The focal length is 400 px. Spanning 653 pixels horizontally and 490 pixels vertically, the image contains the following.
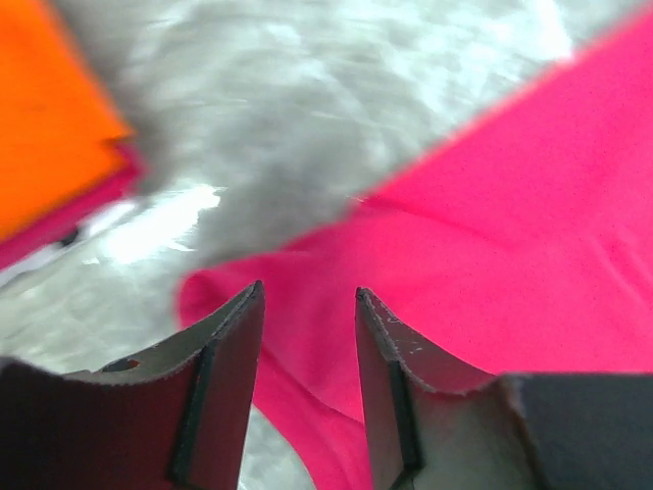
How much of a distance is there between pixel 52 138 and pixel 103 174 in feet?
0.053

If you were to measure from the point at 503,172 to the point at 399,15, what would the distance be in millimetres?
100

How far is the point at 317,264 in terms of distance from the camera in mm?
209

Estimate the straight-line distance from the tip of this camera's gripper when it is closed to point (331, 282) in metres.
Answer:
0.063

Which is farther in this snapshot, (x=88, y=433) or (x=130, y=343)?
(x=130, y=343)

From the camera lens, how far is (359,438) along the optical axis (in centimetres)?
22.9

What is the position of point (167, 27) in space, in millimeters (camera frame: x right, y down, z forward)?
(-72, -101, 181)

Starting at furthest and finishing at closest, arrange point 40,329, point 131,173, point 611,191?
point 611,191 > point 40,329 > point 131,173

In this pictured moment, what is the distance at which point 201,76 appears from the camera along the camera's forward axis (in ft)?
0.615

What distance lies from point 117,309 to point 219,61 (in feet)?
0.425

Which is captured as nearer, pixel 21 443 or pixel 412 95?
pixel 21 443

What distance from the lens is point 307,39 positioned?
195 millimetres

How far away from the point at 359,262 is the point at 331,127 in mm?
72

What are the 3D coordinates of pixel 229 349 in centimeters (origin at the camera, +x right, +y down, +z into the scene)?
(-2.3, 2.5, 9.8)

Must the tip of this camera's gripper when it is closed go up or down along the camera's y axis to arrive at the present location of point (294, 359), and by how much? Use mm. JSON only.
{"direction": "down", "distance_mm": 42}

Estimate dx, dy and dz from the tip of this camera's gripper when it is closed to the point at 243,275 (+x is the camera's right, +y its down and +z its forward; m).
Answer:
(-0.035, -0.004, 0.050)

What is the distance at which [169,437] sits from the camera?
0.207ft

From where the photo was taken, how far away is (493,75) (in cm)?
21.7

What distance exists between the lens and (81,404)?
0.046 meters

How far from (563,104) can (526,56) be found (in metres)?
0.035

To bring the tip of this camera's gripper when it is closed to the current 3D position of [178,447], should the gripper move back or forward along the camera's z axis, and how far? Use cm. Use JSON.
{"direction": "back", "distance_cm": 8.2}

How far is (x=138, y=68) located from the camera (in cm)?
18.1

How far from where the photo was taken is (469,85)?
0.215 metres

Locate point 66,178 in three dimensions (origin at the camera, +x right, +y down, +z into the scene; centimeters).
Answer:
(-7.7, -2.1, 11.9)

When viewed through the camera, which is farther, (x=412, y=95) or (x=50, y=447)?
(x=412, y=95)

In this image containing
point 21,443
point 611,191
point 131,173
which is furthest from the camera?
point 611,191

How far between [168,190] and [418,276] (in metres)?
0.138
